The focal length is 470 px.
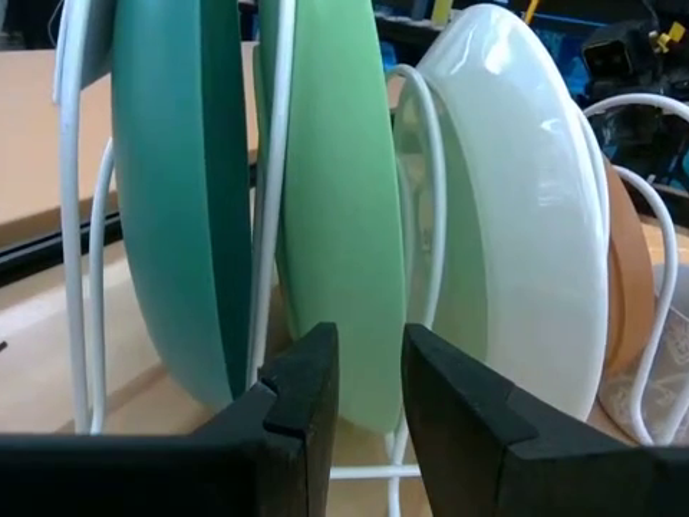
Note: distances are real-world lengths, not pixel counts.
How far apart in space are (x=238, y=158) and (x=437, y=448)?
0.10m

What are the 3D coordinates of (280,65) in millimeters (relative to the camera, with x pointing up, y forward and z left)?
(60, 143, 20)

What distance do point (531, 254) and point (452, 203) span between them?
3.6 cm

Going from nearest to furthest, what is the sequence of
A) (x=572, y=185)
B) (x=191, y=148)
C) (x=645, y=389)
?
(x=191, y=148)
(x=572, y=185)
(x=645, y=389)

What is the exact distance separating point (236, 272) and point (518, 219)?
100 millimetres

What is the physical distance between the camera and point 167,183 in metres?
0.14

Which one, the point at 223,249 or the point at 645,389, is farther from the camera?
the point at 645,389

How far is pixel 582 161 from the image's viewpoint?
0.515 feet

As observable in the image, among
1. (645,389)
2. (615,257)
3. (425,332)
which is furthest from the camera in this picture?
(645,389)

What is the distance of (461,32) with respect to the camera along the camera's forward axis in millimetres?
196

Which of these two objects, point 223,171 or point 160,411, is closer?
point 223,171

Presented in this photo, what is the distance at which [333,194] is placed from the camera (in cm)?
14.4

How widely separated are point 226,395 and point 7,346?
206 millimetres

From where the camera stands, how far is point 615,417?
308mm

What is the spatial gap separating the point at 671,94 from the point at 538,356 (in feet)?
1.43

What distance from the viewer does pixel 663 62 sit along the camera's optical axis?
0.50 m

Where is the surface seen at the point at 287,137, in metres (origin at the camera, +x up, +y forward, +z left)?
(0.039, 0.148, 0.018)

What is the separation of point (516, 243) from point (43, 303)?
1.040ft

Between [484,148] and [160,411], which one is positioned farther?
[160,411]

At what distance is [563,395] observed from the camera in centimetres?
17.8

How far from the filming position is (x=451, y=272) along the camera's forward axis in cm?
19.3

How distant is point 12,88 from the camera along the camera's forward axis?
2.454ft

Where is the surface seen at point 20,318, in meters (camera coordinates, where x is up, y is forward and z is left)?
(-0.041, 0.302, 0.223)
